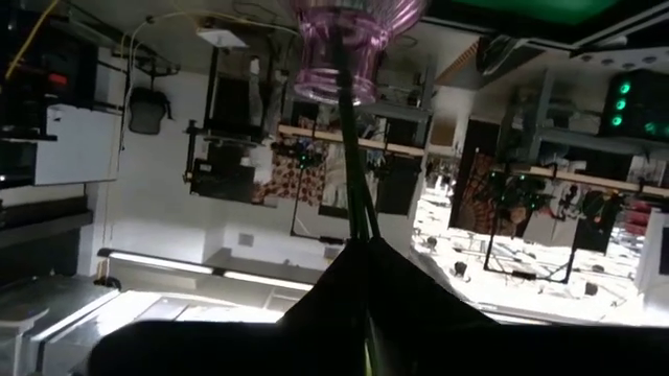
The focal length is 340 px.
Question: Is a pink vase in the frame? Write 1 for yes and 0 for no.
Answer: 1

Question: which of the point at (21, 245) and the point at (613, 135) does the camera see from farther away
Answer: The point at (21, 245).

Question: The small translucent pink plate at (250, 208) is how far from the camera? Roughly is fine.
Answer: Not in frame.

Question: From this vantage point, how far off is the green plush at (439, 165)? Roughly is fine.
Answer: Can't see any green plush.

